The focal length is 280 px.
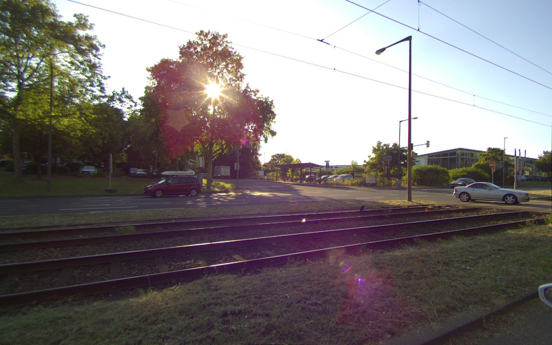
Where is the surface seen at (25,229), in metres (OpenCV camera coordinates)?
(-6.27, 1.30, 7.02)

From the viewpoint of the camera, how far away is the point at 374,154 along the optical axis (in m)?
46.1

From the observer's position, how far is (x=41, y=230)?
719 centimetres

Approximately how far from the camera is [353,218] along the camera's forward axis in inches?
415

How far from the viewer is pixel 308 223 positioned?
912 centimetres

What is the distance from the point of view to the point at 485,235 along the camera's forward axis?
6.81 m

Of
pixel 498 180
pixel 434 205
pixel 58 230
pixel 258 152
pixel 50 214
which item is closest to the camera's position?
pixel 58 230

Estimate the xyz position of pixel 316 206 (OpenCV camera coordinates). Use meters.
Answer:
(1.74, 1.40, 12.95)

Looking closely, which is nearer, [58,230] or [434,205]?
[58,230]

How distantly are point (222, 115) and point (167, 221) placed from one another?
38906 mm

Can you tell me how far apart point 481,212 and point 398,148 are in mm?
35011

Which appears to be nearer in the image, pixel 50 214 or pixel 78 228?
pixel 78 228

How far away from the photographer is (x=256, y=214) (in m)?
10.9

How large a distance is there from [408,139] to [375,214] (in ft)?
27.5

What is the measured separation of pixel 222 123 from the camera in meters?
38.0

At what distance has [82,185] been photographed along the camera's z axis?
83.6 feet

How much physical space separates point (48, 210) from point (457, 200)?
21344 mm

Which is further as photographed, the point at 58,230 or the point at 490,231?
the point at 490,231

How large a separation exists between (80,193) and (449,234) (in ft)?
81.2

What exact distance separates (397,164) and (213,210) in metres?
41.7

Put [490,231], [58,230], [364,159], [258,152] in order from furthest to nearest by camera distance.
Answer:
[258,152] → [364,159] → [490,231] → [58,230]

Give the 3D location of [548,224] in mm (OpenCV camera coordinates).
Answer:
(7780, 1393, 8139)

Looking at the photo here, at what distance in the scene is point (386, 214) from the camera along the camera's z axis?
446 inches
